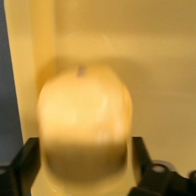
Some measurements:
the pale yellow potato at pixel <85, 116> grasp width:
5.5 cm
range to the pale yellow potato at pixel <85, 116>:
12.6 cm
